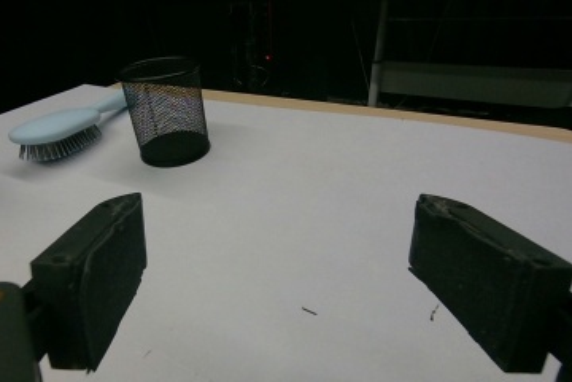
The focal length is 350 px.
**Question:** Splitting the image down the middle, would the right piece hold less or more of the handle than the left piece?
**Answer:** Less.

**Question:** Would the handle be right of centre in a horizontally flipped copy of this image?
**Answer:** Yes.

